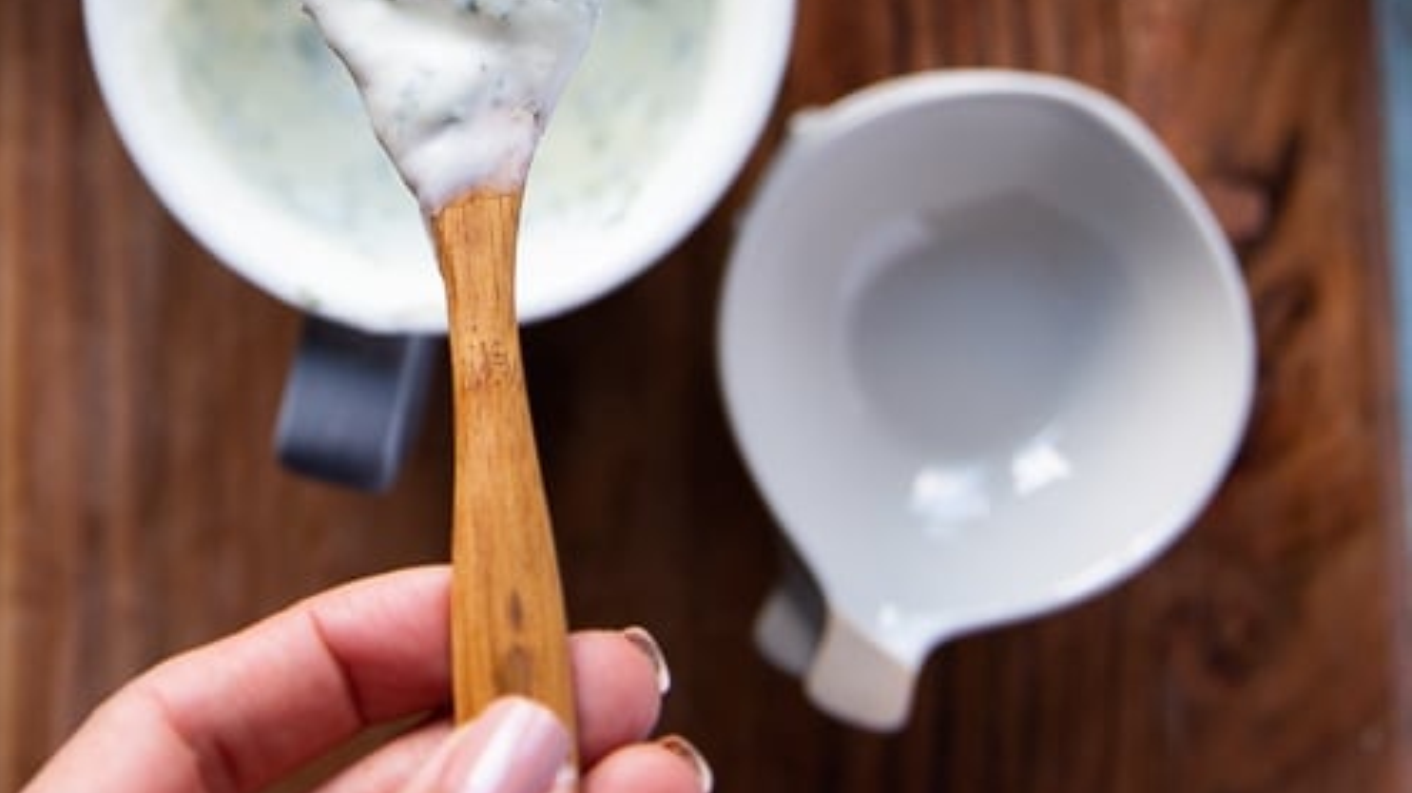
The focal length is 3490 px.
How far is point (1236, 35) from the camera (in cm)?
59.4
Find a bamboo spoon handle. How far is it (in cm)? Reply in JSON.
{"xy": [506, 546], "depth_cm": 46.5}
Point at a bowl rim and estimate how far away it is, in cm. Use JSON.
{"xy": [757, 335], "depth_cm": 56.5}
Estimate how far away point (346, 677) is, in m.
0.52
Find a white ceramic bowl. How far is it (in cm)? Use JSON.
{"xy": [278, 78], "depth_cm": 56.8}
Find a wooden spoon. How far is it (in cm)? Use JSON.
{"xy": [463, 98], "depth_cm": 47.4}
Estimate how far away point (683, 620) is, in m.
0.58
